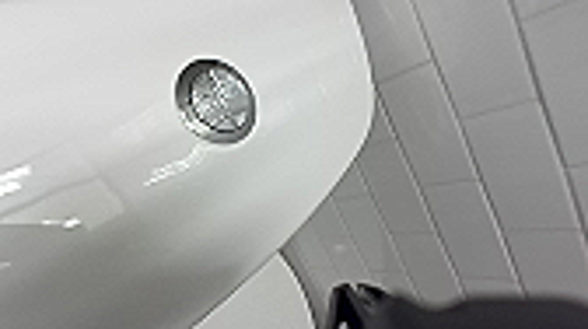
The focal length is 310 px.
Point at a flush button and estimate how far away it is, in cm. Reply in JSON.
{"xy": [211, 99], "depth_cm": 20.4}
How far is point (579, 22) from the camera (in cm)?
26.3
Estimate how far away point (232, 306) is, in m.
0.589
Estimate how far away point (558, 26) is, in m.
0.272
